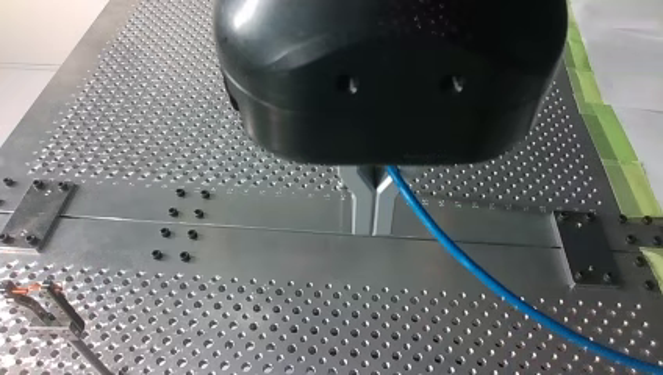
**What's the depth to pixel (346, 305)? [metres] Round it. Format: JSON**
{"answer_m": 0.49}

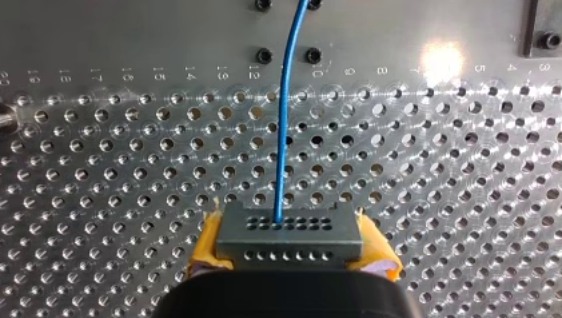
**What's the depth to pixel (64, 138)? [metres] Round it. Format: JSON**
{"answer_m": 0.27}

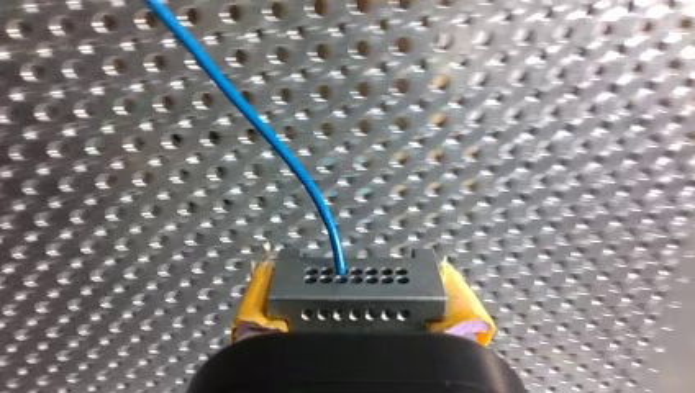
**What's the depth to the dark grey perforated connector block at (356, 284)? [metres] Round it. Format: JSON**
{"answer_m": 0.12}

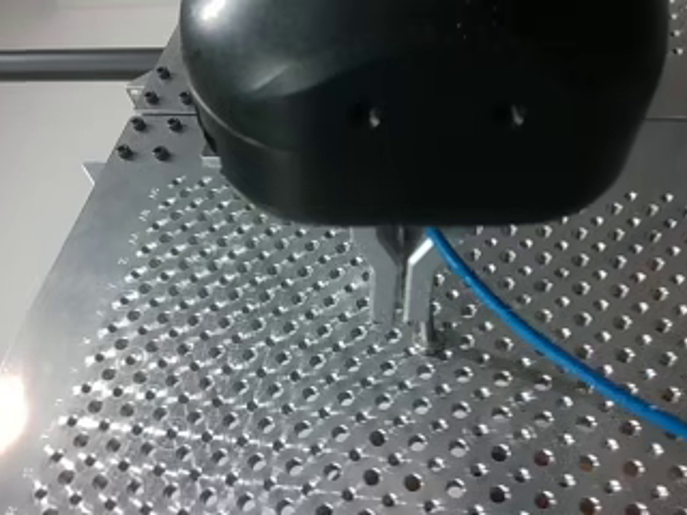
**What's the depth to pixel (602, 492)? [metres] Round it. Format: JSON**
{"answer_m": 0.30}

